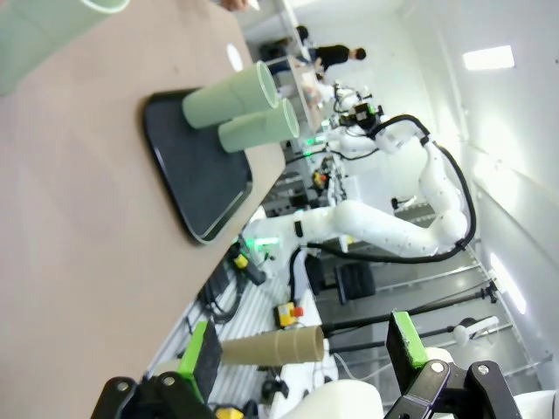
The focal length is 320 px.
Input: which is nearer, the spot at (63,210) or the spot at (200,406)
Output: It looks like the spot at (200,406) is nearer.
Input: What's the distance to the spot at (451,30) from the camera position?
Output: About 3.2 m from the camera.
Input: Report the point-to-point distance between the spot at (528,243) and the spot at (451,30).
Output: Somewhere around 2.8 m.
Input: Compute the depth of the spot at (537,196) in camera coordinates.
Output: Roughly 2.5 m from the viewpoint.
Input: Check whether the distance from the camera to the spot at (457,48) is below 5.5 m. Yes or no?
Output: Yes.
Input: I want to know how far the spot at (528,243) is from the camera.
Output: Looks like 2.8 m.
